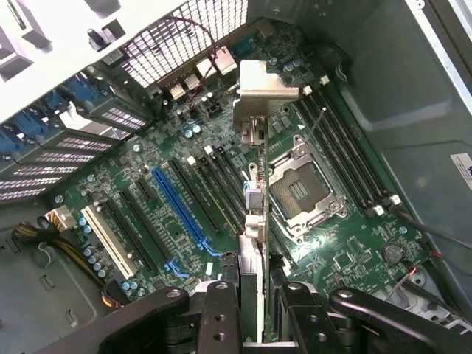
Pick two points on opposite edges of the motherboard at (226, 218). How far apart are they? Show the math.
True size ≈ 30.6 cm
Opposite edges: (122, 287), (360, 131)
Apparent size = √((360 − 122)² + (287 − 131)²) = 285 px
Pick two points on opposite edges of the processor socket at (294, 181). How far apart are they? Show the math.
True size ≈ 8.4 cm
Opposite edges: (279, 156), (319, 223)
Apparent size = √((319 − 279)² + (223 − 156)²) = 78 px
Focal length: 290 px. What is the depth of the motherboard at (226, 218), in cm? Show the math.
Depth = focal length × true size ÷ apparent size = 290 × 30.6 ÷ 285 = 31.1 cm
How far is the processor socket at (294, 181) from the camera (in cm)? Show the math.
Depth = focal length × true size ÷ apparent size = 290 × 8.4 ÷ 78 = 31.2 cm
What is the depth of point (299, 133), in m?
0.31
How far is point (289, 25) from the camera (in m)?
0.30
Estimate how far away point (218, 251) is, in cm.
31.1
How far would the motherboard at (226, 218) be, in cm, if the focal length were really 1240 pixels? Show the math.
Depth = focal length × true size ÷ apparent size = 1240 × 30.6 ÷ 285 = 133.1 cm
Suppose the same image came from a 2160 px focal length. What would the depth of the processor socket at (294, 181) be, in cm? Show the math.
Depth = focal length × true size ÷ apparent size = 2160 × 8.4 ÷ 78 = 232.6 cm
